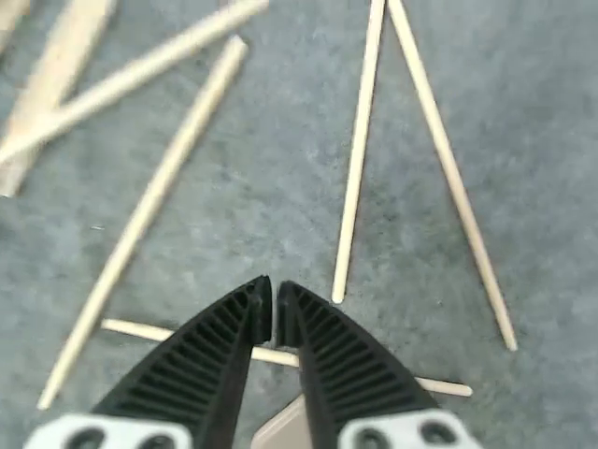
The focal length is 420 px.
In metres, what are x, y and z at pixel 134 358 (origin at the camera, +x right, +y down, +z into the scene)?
(-0.085, 0.065, 0.207)

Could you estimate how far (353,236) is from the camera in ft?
0.695

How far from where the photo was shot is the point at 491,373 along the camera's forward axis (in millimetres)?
240

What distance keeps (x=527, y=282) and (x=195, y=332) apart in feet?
0.646

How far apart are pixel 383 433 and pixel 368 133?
15.3 centimetres

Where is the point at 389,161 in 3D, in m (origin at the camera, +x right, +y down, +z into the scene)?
(0.040, -0.031, 0.207)

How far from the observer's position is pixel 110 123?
185mm

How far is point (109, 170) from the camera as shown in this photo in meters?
0.188

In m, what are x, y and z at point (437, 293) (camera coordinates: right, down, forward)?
(0.069, 0.036, 0.225)

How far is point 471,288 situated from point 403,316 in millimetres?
40

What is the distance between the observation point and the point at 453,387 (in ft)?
0.778

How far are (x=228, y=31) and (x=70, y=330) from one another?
155 millimetres

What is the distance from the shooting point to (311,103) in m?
0.197

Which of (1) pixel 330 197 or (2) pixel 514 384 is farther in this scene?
(2) pixel 514 384

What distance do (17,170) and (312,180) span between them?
5.04 inches

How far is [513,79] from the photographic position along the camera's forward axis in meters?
0.210

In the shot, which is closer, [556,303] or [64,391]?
[64,391]

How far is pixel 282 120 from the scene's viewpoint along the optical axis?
196 millimetres

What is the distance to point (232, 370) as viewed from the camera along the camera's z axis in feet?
0.318

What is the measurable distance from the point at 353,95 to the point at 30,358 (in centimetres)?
19.6
